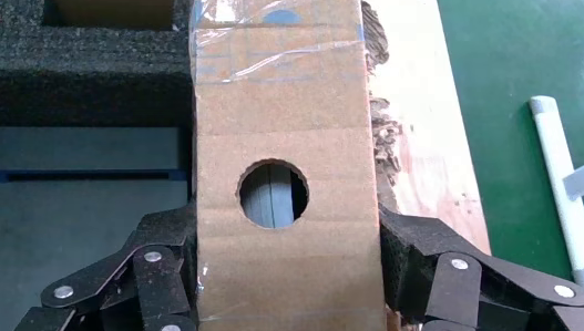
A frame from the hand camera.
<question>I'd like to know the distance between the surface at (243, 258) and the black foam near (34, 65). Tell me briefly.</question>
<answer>About 10.6 inches.</answer>
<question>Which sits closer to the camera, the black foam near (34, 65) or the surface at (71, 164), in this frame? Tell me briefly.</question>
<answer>I'd say the black foam near (34, 65).</answer>
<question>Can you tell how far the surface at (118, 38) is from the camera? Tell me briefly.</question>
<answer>13.6 inches from the camera.</answer>
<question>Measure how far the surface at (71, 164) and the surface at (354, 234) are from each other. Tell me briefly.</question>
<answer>12.3 inches</answer>
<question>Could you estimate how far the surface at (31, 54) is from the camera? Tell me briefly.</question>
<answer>I'd say 12.7 inches.</answer>
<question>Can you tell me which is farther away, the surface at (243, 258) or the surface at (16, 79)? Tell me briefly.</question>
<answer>The surface at (16, 79) is deeper.</answer>
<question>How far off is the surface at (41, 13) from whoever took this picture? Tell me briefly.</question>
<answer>Close to 13.4 inches.</answer>
